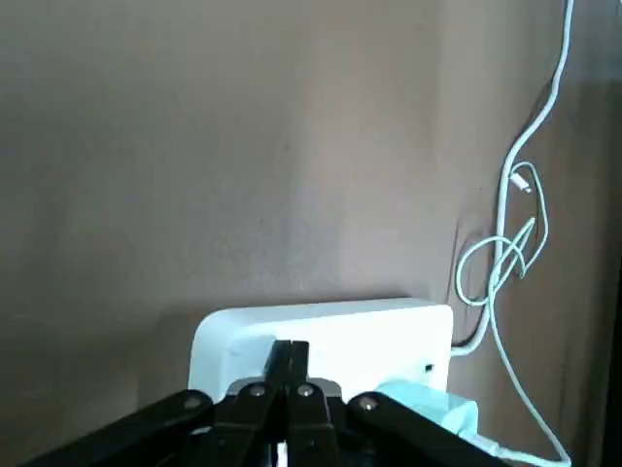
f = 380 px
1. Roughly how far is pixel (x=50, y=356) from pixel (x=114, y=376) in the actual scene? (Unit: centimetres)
I get 2.4 centimetres.
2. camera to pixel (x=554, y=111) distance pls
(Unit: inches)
Somewhere near 19.0 inches.
